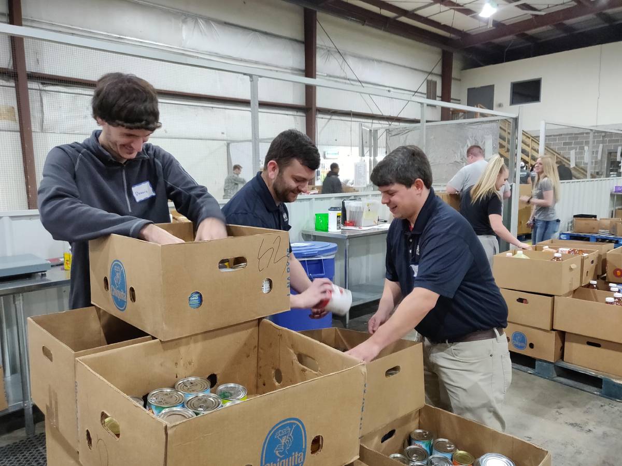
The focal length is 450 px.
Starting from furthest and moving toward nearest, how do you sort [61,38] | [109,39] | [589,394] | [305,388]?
[109,39]
[589,394]
[61,38]
[305,388]

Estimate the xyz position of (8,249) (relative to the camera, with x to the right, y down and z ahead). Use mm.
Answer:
(-1707, 92, 2525)

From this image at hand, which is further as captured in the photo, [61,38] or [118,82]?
[61,38]

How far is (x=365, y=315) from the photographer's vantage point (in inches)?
173

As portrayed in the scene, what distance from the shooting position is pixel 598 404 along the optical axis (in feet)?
8.97

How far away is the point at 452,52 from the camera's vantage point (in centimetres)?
1098

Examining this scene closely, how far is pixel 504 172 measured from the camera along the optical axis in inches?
136

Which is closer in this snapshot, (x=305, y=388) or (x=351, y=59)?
(x=305, y=388)

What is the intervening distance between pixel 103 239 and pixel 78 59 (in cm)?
478

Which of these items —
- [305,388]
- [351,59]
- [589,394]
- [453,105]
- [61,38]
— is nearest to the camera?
[305,388]

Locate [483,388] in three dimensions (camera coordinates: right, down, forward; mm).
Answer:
(602, 544, 1566)

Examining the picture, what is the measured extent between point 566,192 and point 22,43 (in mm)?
6950

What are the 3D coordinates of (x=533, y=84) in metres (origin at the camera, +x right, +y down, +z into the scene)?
(5.39, -3.61, 10.87)

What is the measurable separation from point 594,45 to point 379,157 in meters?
7.21

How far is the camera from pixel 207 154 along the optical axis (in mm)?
4863

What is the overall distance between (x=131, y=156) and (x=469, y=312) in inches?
46.9

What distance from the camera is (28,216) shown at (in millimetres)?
2590

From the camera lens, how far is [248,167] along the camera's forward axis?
3703 mm

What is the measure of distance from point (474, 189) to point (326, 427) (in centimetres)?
300

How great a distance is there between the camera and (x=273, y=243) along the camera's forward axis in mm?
1132

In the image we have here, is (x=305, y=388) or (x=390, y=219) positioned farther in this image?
(x=390, y=219)

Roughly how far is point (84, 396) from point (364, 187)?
424 centimetres

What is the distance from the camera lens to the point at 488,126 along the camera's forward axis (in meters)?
5.28
